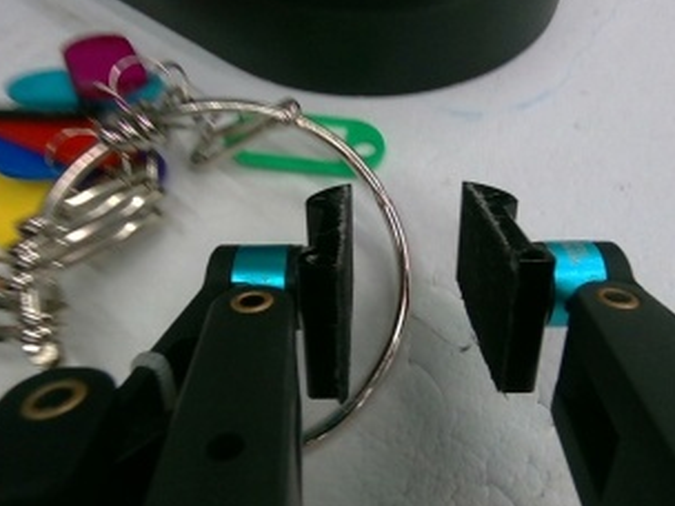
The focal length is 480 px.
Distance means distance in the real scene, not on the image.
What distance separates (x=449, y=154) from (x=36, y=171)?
0.110 meters

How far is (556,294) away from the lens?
76mm

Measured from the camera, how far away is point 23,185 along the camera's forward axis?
13.0 cm

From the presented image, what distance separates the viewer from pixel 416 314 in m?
0.116

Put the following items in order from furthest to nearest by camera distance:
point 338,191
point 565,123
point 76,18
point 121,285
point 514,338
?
1. point 76,18
2. point 565,123
3. point 121,285
4. point 338,191
5. point 514,338

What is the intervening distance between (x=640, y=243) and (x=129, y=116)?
14.2cm

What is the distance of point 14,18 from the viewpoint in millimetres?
186

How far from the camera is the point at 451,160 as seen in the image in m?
0.140

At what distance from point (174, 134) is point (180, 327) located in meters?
0.090

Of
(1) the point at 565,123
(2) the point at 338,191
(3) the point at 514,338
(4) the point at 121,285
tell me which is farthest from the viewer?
(1) the point at 565,123

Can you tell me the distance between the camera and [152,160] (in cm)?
12.7

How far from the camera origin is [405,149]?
0.144 meters

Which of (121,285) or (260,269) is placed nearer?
(260,269)

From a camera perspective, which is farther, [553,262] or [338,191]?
[338,191]

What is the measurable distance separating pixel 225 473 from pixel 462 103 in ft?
0.446

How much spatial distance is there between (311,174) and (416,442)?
78 millimetres

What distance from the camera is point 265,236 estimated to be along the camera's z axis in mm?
130

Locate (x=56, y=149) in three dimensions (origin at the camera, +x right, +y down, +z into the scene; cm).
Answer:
(-7.3, -2.7, 13.0)

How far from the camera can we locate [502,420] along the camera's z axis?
10.2cm

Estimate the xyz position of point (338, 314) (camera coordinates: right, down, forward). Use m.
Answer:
(0.000, 0.010, 0.083)

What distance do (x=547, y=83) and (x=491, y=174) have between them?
0.046 metres

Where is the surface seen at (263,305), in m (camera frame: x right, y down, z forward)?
(-0.011, 0.008, 0.074)
